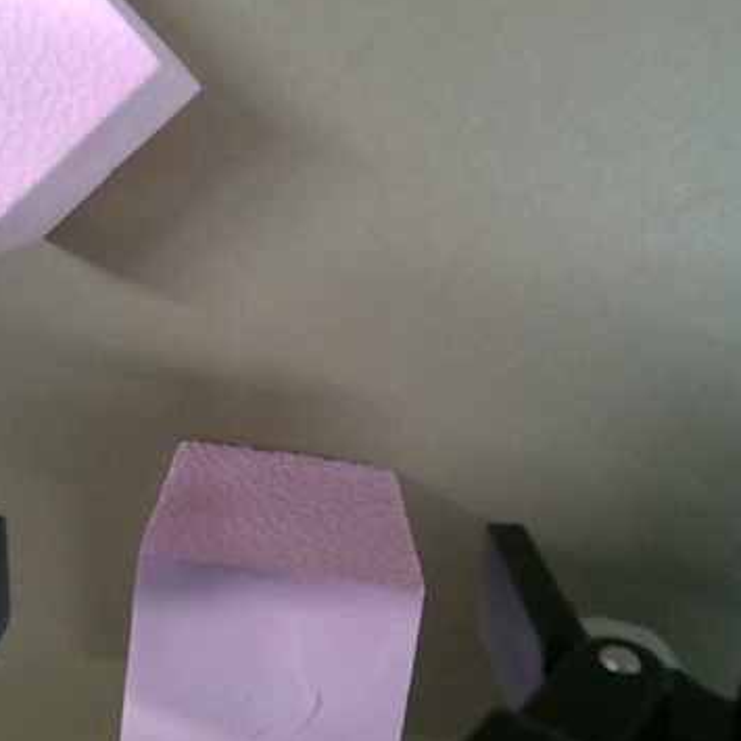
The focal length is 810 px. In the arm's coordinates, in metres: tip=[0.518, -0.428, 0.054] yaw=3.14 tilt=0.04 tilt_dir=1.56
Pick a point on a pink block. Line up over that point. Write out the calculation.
Pink block: at (272, 598)
Spot straight below the gripper: (247, 550)
Offset right in the image: about 0.006 m
Offset up in the image: about -0.008 m
Image right, in the arm's axes = (cos(yaw), sin(yaw)) = (cos(3.14), sin(3.14)) = (-1.000, 0.002)
Image up, in the arm's axes = (-sin(yaw), cos(yaw)) = (-0.002, -1.000)
Move = offset right * image right + offset up * image up = 0.006 * (-1.000, 0.002) + (-0.008) * (-0.002, -1.000) = (-0.006, 0.008) m
New position = tip + move = (0.518, -0.428) + (-0.006, 0.008) = (0.512, -0.420) m
Length of the move = sqrt((-0.006)^2 + 0.008^2) = 0.010 m
Already lined up (within 0.02 m)? 0.010 < 0.02, so yes
